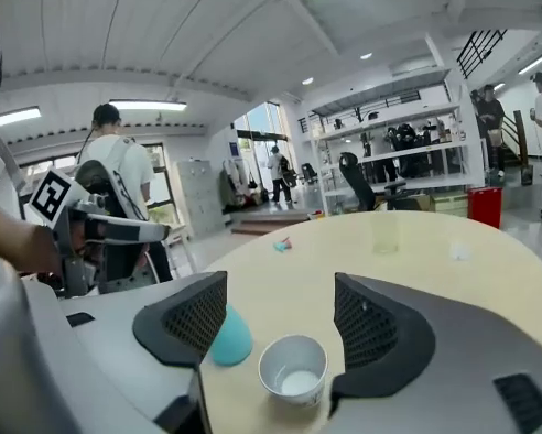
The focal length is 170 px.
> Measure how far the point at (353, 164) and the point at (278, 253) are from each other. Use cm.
140.5 cm
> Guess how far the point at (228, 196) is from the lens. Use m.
4.699 m
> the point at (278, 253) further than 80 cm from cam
No
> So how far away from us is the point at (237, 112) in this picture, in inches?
129.7 in
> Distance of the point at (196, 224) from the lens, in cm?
376.9 cm
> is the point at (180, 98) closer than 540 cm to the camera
Yes
